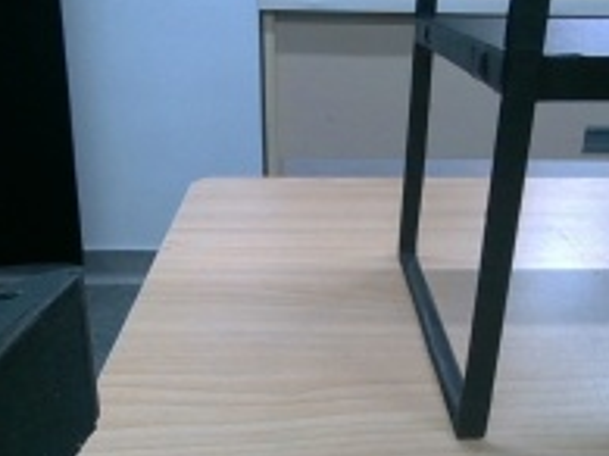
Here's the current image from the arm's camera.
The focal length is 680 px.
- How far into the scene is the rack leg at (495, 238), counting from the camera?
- 0.25m.
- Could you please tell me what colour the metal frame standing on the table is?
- The metal frame is black.
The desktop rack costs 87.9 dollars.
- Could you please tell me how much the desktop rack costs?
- The desktop rack costs 87.9 dollars.
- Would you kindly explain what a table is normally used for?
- A table is normally used for placing things on, or for working or eating at.
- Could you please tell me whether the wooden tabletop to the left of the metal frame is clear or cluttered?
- The tabletop to the left of the frame is clear.
